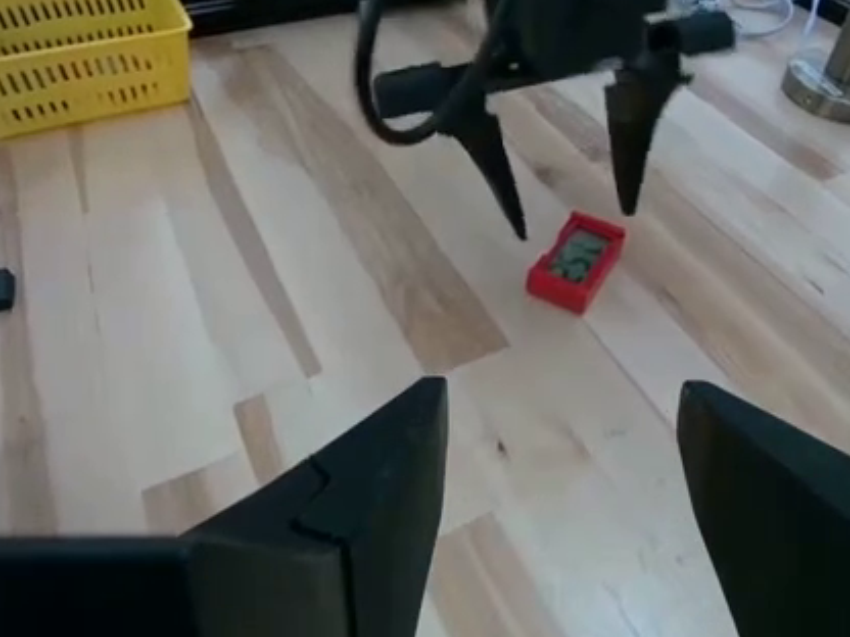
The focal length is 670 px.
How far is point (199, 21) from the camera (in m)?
0.541
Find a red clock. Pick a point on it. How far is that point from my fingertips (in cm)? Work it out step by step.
Where the fingertips would meet: at (569, 406), depth ≈ 10.9 cm
Red clock: at (569, 272), depth ≈ 35.4 cm
Forward = object depth − fingertip depth = 35.4 − 10.9 = 24.5 cm
Right of the fingertips ≈ 2.4 cm
Down from the fingertips ≈ -3.0 cm
Total distance = √(forward² + right² + down²) = √(24.5² + 2.4² + (-3.0)²) = 24.8 cm
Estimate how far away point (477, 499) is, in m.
0.276
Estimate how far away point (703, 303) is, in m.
0.364
